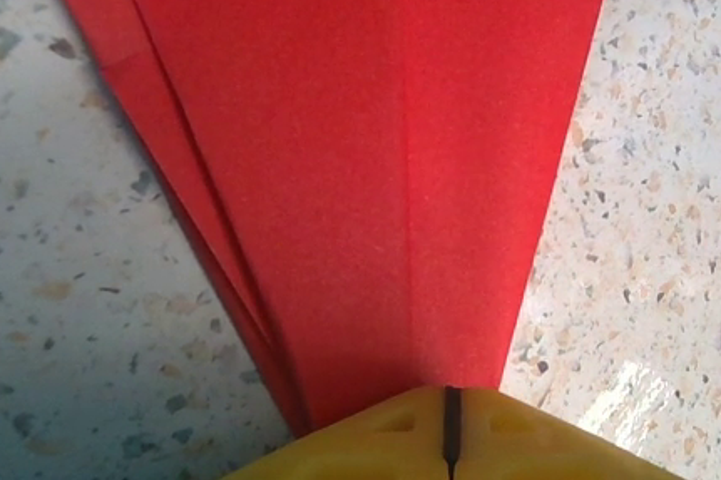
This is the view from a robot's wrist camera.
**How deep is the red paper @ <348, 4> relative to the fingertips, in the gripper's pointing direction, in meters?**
0.020 meters

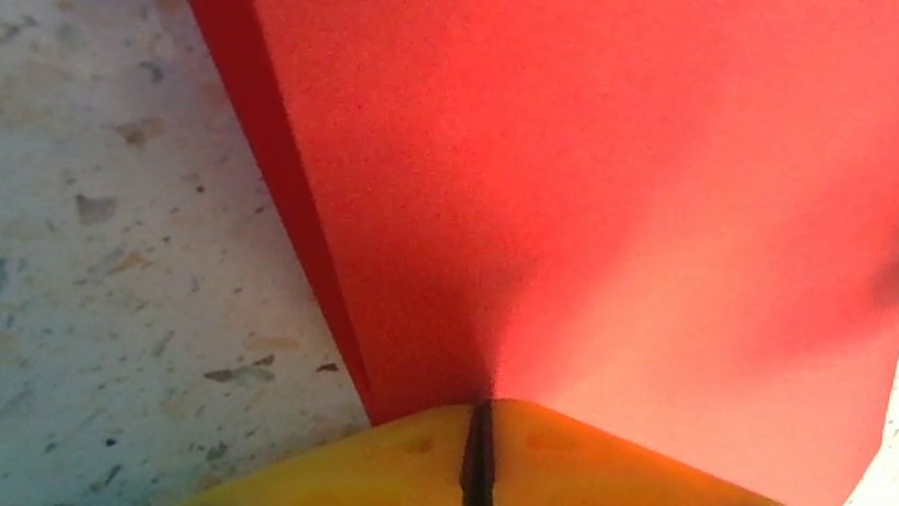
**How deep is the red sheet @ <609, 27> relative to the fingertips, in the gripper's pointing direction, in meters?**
0.012 meters

